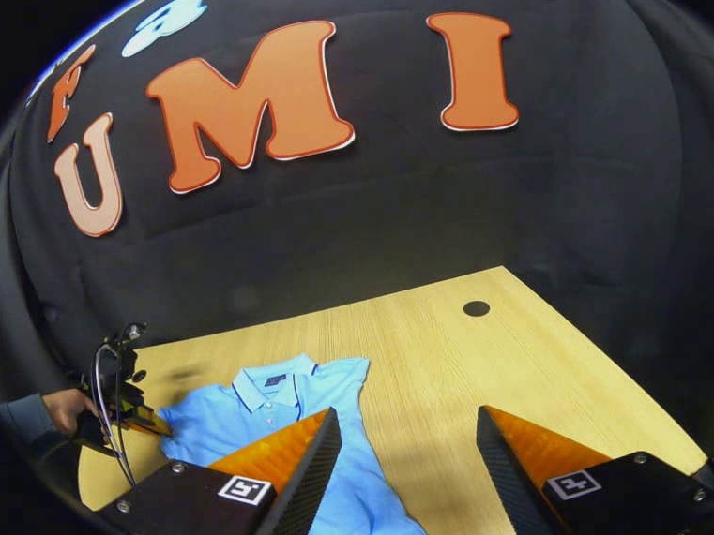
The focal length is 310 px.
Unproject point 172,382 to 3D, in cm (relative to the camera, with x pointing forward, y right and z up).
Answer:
(52.9, -42.1, -27.4)

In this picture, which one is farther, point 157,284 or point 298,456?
point 157,284

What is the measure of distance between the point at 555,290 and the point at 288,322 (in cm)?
65.7

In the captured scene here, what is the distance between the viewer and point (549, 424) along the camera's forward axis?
0.270 meters

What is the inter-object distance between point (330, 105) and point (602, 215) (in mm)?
605

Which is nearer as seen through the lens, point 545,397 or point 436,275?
point 545,397

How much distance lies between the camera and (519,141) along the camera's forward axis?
1.556ft

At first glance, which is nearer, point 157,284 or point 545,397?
point 545,397

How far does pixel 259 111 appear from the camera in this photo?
0.427 m

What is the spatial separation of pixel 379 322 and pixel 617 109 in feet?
2.500

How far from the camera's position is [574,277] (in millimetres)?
587

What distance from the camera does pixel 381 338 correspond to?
542 mm

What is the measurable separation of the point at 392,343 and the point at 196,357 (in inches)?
18.26

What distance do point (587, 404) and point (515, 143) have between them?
0.526 m

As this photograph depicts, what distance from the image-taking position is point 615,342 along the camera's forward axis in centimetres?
57.4

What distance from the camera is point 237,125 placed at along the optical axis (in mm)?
436

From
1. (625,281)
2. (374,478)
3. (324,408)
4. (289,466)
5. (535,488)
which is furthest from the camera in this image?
(625,281)

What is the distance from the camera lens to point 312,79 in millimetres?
404

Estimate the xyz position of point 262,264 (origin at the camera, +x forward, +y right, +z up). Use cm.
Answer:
(60.3, -19.7, 0.8)

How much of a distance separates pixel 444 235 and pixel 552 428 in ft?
1.502

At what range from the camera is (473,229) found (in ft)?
1.952

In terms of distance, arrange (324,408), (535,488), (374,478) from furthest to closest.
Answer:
(324,408)
(374,478)
(535,488)

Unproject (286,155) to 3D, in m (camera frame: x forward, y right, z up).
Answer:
(0.478, -0.126, 0.219)
